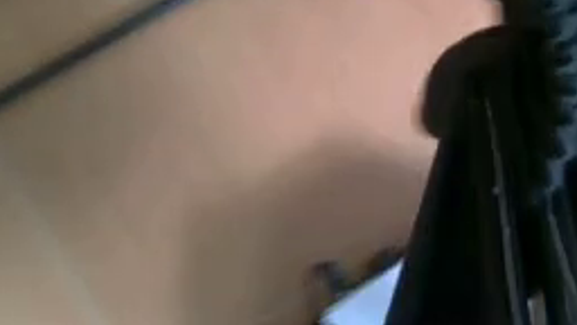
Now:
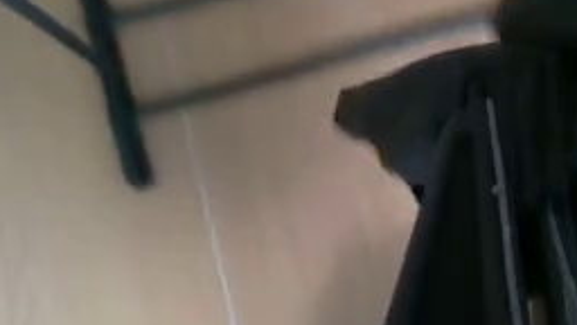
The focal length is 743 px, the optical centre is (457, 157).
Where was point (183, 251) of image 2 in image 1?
[21, 270]
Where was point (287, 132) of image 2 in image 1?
[94, 118]
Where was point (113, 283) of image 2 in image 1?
out of view
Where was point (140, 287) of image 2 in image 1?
out of view
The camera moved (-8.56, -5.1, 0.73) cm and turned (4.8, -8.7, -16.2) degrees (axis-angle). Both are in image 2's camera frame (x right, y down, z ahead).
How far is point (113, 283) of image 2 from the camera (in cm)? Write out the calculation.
Same point in image 1: out of view, so can't triangulate
Estimated depth ≈ 120.8 cm
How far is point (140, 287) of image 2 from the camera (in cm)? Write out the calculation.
Same point in image 1: out of view, so can't triangulate
Estimated depth ≈ 121.1 cm
